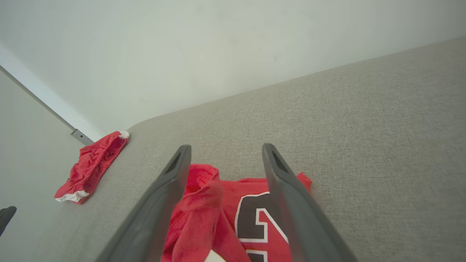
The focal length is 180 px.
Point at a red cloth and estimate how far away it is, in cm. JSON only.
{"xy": [99, 153], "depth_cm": 47.3}
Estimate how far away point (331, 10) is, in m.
0.395
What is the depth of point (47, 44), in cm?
70.0
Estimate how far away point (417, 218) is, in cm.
13.5
